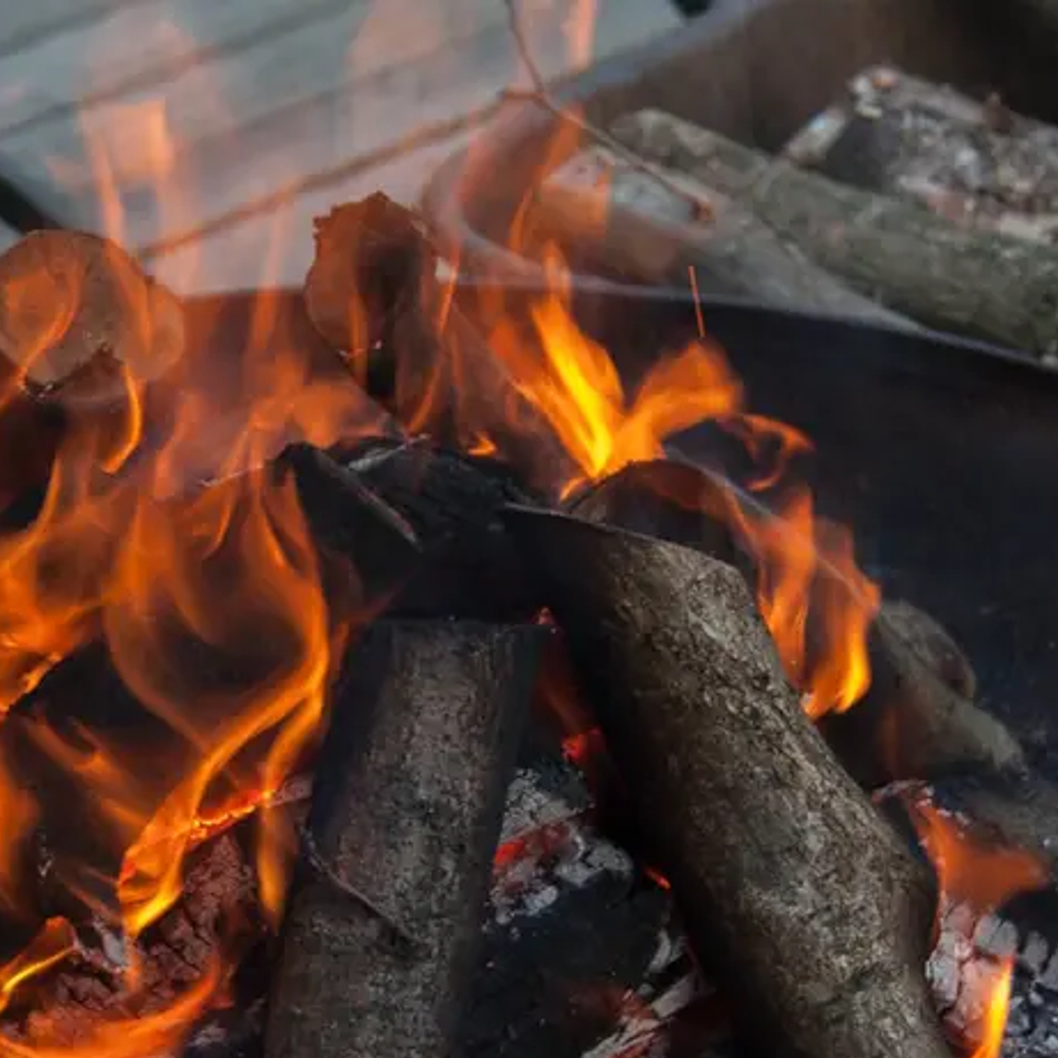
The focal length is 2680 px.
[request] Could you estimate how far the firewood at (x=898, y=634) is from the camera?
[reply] 42.8 inches
